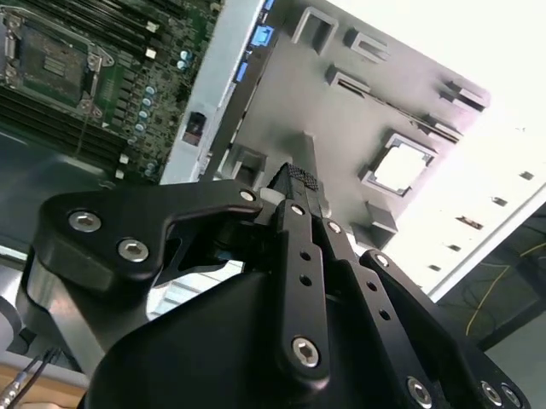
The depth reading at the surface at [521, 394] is 86 millimetres.
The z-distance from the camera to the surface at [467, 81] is 324 millimetres.
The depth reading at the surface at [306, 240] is 104 millimetres.
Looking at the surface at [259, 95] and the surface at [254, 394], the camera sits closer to the surface at [254, 394].
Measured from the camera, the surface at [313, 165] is 302 millimetres away.
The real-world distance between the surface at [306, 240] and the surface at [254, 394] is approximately 51 millimetres.
